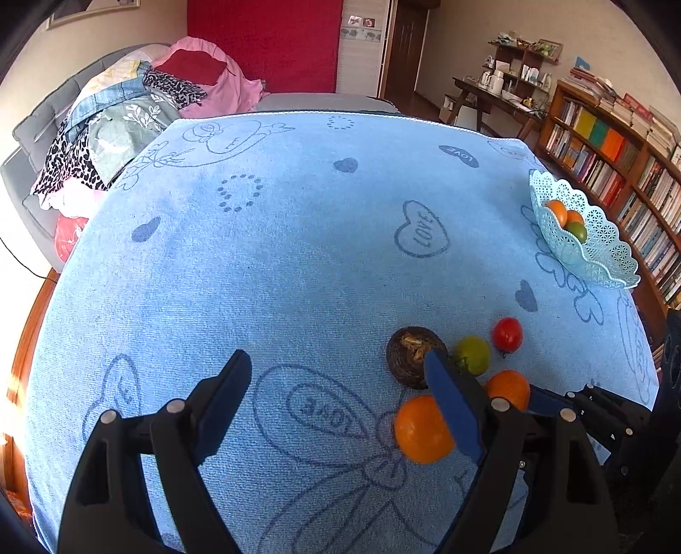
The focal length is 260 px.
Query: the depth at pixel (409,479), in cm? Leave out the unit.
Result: 12.1
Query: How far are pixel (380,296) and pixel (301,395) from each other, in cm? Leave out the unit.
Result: 9.2
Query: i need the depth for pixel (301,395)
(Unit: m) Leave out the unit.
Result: 0.146
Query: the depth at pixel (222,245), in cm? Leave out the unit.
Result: 20.5
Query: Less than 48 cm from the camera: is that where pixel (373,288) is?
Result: yes
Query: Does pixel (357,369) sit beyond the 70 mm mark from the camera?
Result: yes
